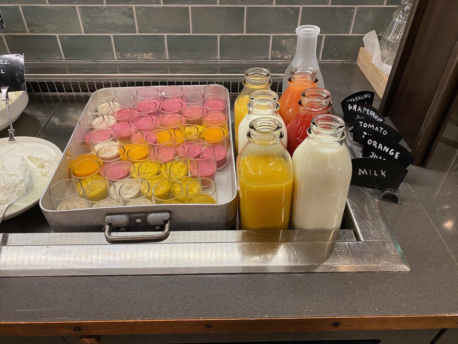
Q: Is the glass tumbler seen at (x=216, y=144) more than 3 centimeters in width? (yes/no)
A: yes
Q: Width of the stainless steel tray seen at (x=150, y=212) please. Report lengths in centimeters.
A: I'd say 34.8 centimeters.
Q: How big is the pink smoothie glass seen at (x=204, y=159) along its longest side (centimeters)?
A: I'd say 8.6 centimeters.
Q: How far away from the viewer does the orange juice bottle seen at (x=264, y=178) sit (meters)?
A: 0.745 meters, roughly.
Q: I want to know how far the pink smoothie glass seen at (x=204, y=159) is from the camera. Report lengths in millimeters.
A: 959 millimeters.
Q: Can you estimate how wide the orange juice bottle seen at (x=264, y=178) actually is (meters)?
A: I'd put it at 0.089 meters.
